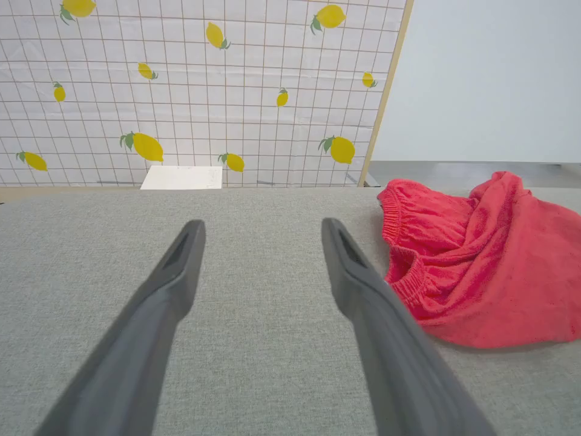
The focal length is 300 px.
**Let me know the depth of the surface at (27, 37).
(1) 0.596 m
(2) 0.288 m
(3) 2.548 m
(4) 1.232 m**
1

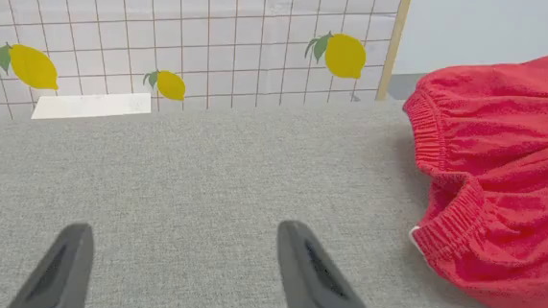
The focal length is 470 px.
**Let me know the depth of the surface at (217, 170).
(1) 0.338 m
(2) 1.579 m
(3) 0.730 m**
1

